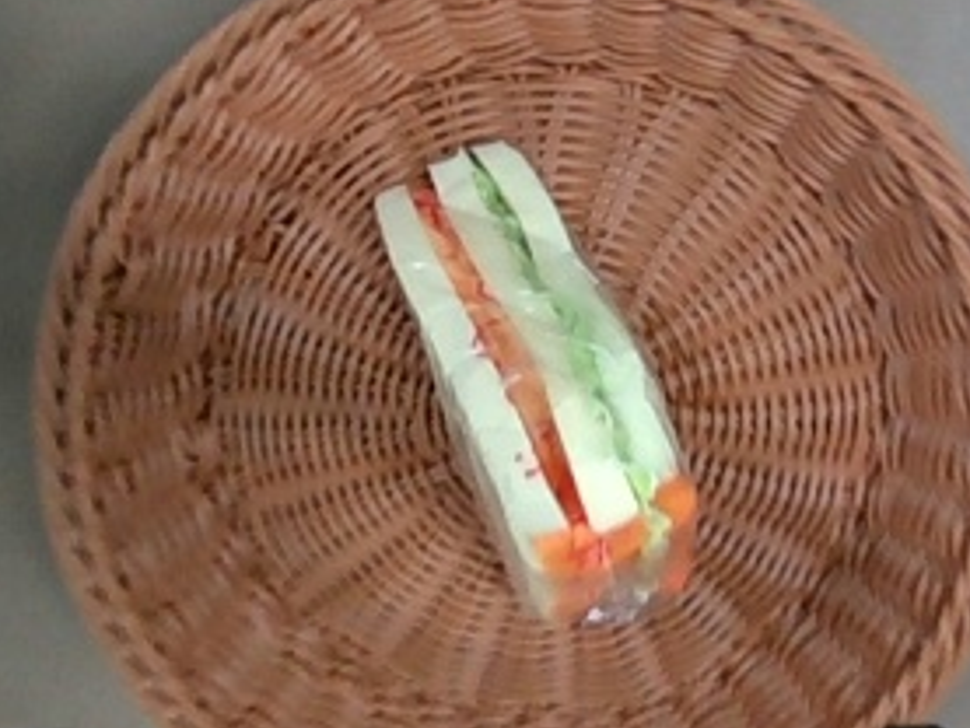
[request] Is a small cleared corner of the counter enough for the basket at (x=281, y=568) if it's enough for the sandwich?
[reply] no
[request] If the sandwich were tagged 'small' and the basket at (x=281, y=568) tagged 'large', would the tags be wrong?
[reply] no
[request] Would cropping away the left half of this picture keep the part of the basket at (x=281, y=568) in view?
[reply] no
